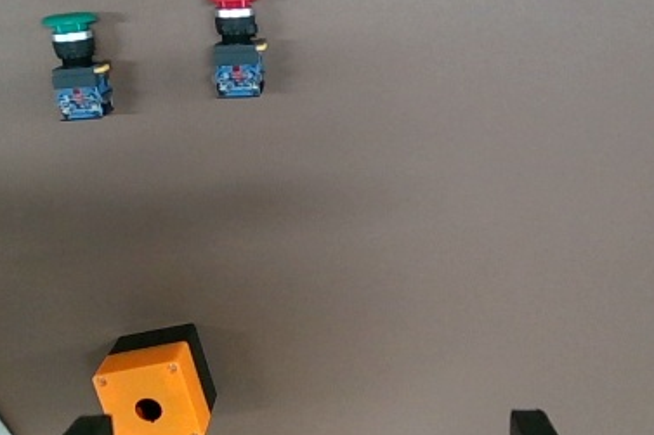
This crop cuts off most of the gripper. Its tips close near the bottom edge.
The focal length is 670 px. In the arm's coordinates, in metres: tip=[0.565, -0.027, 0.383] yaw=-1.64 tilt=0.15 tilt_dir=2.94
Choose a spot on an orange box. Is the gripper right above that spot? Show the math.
Orange box: pixel (153, 399)
Spot straight below the gripper: (348, 126)
Error right in the image ≈ -0.159 m
Error up in the image ≈ -0.209 m
Image right, in the arm's axes = (cos(yaw), sin(yaw)) = (cos(-1.64), sin(-1.64)) = (-0.069, -0.998)
Image up, in the arm's axes = (-sin(yaw), cos(yaw)) = (0.998, -0.069)
Move = error right × image right + error up × image up = -0.159 × (-0.069, -0.998) + (-0.209) × (0.998, -0.069) = (-0.198, 0.173) m
Goal = tip + move = (0.565, -0.027) + (-0.198, 0.173) = (0.367, 0.146) m
Length of the move = √((-0.198)² + 0.173²) = 0.263 m
Lined up (within 0.02 m)? 0.263 ≥ 0.02, so no
